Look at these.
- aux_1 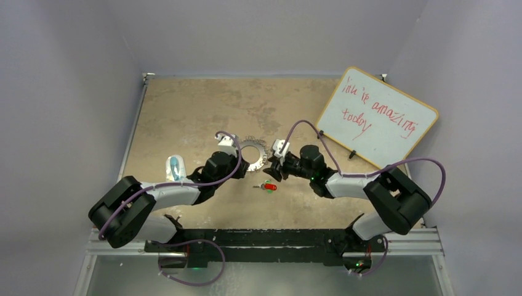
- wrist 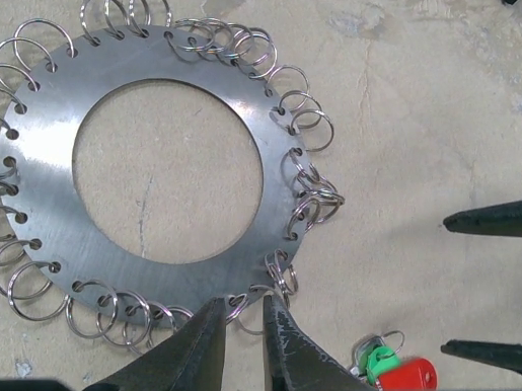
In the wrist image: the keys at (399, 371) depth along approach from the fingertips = 0.6 inches
